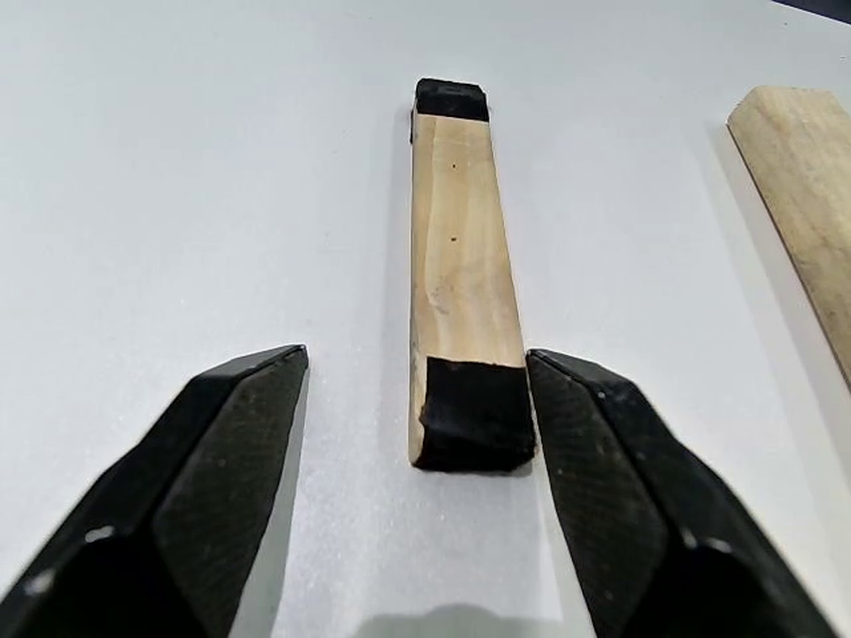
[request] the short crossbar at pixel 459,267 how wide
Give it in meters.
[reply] About 0.027 meters
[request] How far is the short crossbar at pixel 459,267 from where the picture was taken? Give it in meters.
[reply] About 0.108 meters
